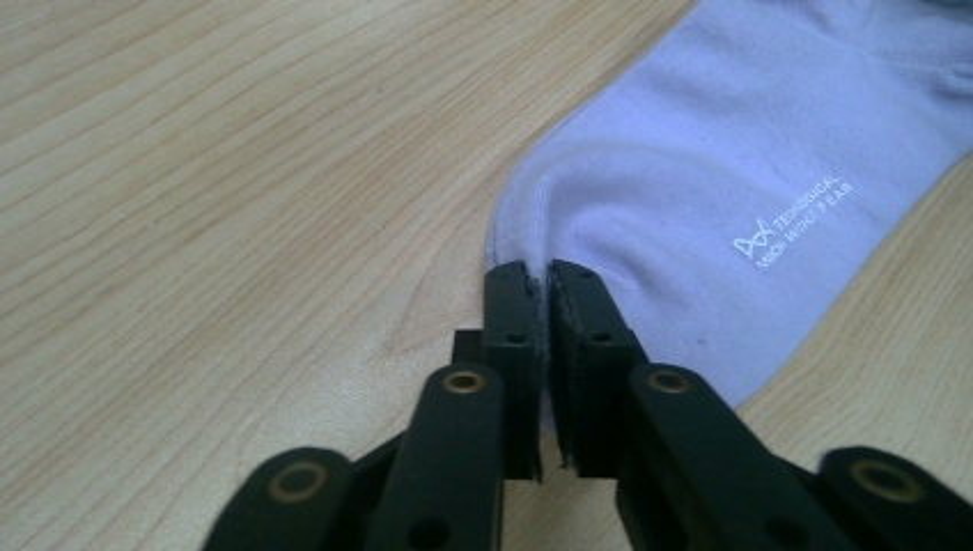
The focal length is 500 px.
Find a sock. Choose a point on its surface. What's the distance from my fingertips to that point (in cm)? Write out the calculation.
Where the fingertips would meet: at (529, 308), depth ~ 11.4 cm
Sock: at (735, 173), depth ~ 12.7 cm
Forward = object depth - fingertip depth = 12.7 - 11.4 = 1.3 cm
Right of the fingertips ~ 5.4 cm
Down from the fingertips ~ -3.4 cm
Straight-line distance = sqrt(forward**2 + right**2 + down**2) = sqrt(1.3**2 + 5.4**2 + (-3.4)**2) = 6.5 cm
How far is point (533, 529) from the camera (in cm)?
10.8
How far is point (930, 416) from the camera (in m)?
0.124
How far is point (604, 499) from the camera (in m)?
0.111
